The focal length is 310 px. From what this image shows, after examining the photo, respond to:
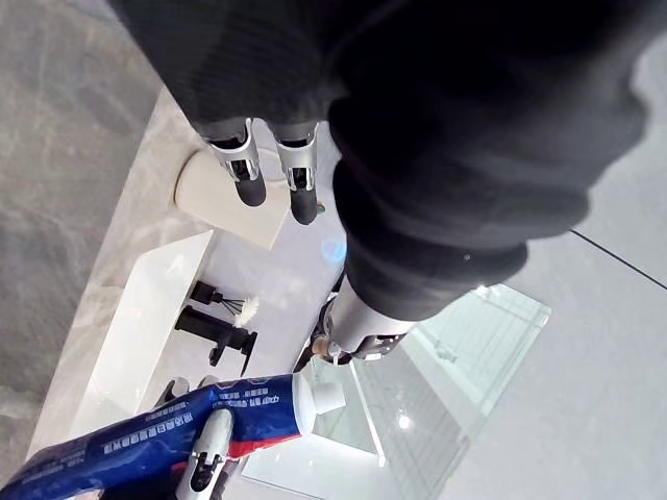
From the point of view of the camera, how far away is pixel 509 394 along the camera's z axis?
93.1 cm

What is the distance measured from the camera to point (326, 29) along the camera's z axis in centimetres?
4.9

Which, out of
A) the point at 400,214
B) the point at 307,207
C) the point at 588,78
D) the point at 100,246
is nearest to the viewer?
the point at 588,78

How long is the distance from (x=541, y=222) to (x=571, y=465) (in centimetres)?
135.2

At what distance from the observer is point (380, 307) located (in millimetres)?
96

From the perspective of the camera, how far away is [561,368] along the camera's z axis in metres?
0.94

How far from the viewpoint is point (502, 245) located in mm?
70

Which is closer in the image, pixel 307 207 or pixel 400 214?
pixel 400 214

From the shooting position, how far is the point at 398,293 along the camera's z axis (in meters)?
0.09

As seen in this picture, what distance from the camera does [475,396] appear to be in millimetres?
962

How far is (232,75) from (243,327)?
74.6cm

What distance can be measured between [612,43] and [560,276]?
1.02 metres

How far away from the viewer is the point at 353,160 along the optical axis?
0.06 meters

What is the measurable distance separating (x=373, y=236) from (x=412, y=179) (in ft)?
0.07

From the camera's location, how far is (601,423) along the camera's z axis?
1.00 metres

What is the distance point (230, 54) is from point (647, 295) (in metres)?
1.30

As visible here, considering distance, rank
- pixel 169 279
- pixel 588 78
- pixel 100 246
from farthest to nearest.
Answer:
pixel 169 279 > pixel 100 246 > pixel 588 78

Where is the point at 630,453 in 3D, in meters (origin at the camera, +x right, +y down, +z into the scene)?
(0.956, 0.655, 1.043)

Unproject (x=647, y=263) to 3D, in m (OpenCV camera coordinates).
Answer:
(0.905, 0.014, 0.941)

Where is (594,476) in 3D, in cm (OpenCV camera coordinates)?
(82.9, 72.4, 103.6)

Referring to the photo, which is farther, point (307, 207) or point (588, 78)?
point (307, 207)

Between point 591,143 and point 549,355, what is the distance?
108.8 centimetres

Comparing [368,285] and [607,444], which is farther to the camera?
[607,444]
